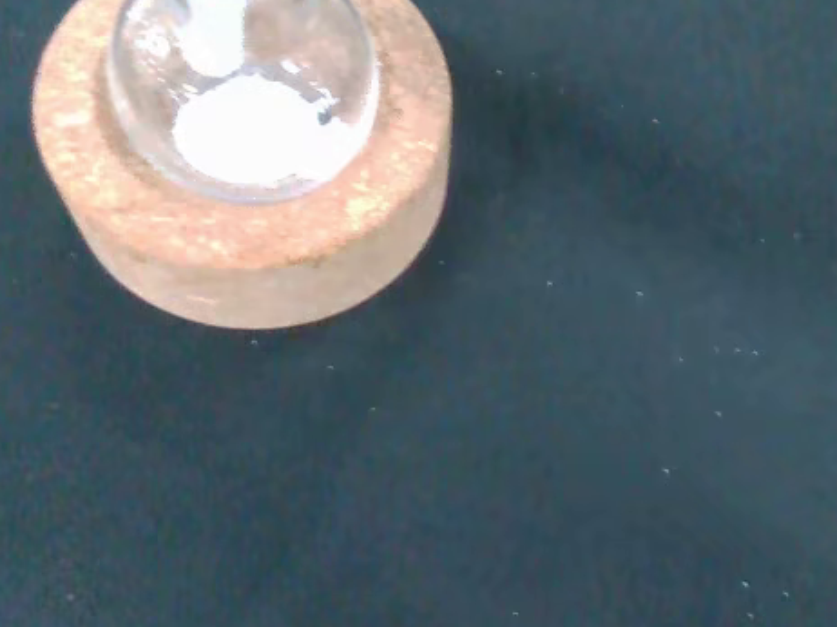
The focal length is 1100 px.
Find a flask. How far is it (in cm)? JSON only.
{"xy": [240, 62], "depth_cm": 19.9}
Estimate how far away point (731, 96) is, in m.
0.272
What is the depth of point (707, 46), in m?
0.278
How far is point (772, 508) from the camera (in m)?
0.230
